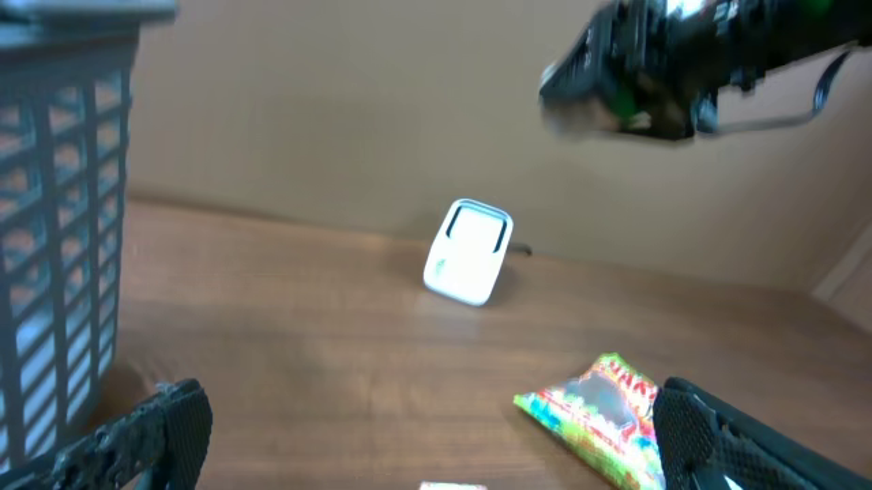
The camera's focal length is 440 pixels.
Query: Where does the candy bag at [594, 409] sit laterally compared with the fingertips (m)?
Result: My estimate is 0.145 m right.
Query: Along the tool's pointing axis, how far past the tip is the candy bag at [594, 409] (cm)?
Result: 22.7 cm or so.
